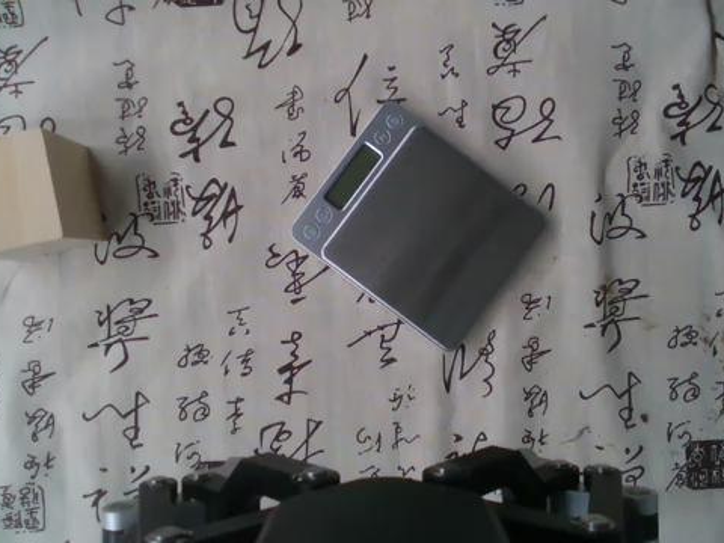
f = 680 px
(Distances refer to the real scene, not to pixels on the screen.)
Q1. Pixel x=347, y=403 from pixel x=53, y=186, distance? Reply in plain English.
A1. In the real scene, pixel x=347, y=403 and pixel x=53, y=186 are separated by 20.6 cm, point to point.

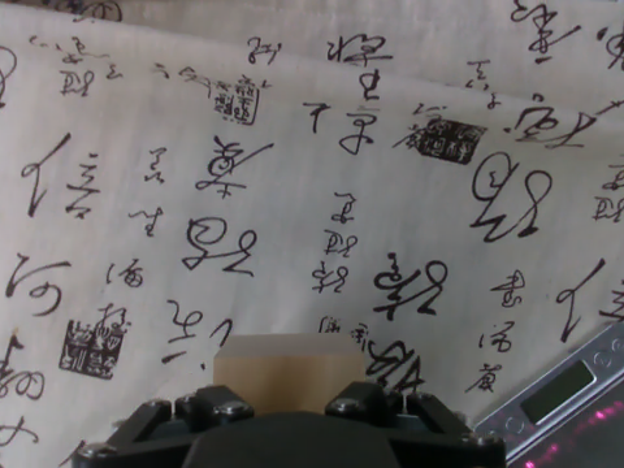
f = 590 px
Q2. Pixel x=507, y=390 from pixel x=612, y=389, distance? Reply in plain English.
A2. In the real scene, pixel x=507, y=390 and pixel x=612, y=389 are separated by 5.3 cm, point to point.

